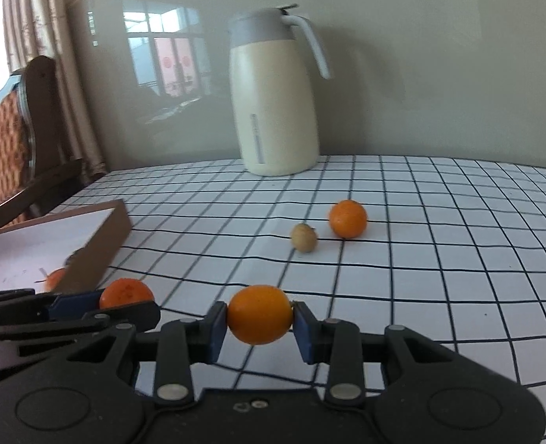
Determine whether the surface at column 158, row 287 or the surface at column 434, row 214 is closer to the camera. the surface at column 158, row 287
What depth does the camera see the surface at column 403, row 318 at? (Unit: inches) 7.5 in
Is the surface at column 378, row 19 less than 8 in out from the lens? no
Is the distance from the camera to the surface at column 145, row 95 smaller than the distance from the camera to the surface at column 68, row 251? no
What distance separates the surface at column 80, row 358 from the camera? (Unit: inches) 2.5 in
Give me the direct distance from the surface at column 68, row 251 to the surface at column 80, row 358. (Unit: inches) 14.2 in
